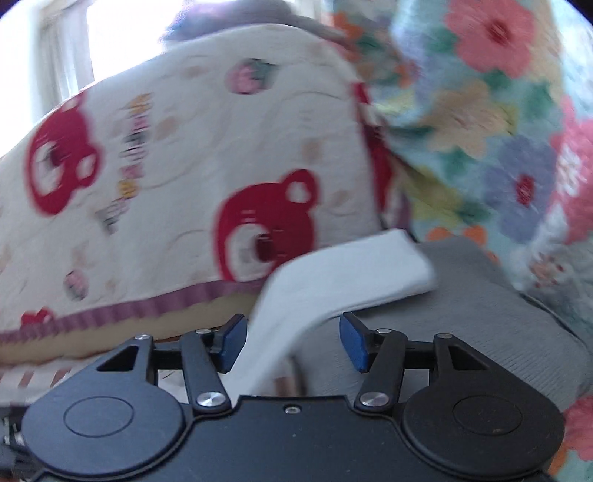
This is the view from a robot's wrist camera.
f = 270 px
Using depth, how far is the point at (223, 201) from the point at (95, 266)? 30.8 cm.
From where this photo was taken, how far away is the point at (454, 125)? 36.6 cm.
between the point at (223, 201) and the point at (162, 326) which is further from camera The point at (162, 326).
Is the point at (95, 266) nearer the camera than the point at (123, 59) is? Yes.
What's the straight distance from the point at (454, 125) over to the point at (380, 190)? 18.2 cm.
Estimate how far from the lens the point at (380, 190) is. 46.2 cm.
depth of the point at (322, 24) 44.8 cm.
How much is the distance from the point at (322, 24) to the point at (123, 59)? 211.8 cm.
